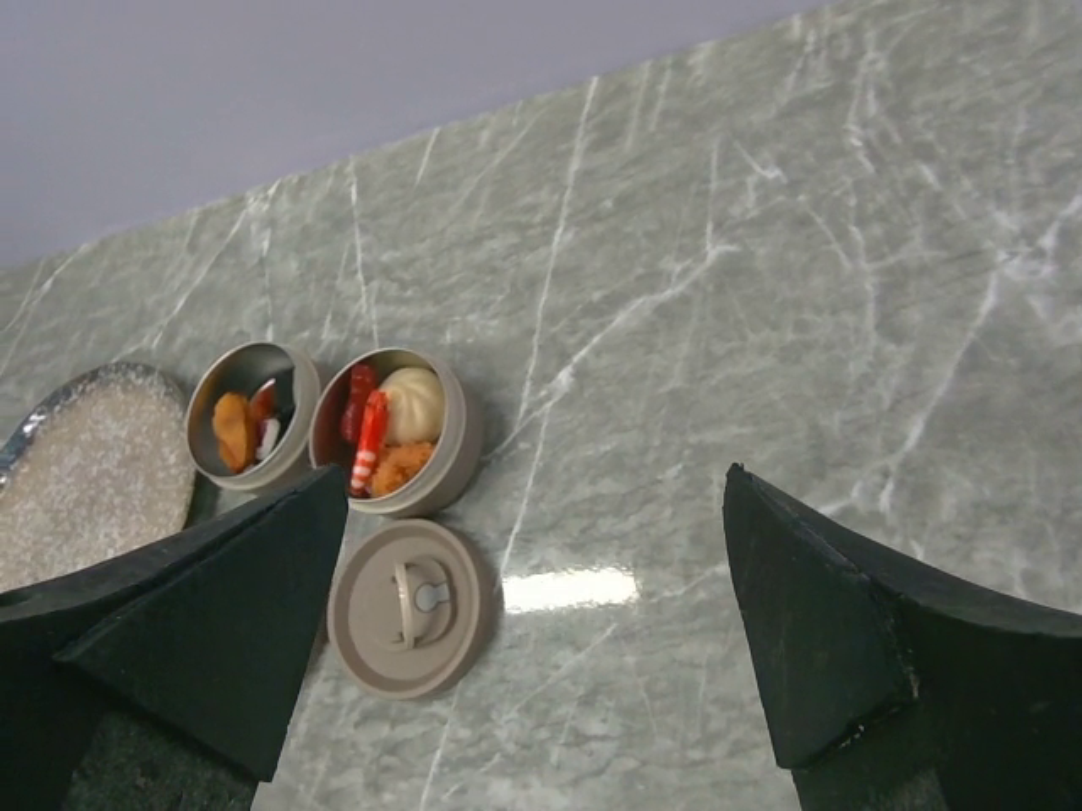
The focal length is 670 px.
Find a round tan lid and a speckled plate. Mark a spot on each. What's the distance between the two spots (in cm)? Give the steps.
Round tan lid: at (411, 609), depth ≈ 41.0 cm
Speckled plate: at (88, 499), depth ≈ 58.3 cm
Gap across the image ≈ 32.7 cm
Depth gap = 58.3 - 41.0 = 17.3 cm
Distance = √(gap across the image² + depth gap²) = √(32.7² + 17.3²) = 37.0 cm
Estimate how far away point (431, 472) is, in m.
0.423
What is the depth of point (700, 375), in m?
0.437
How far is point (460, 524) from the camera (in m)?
0.460
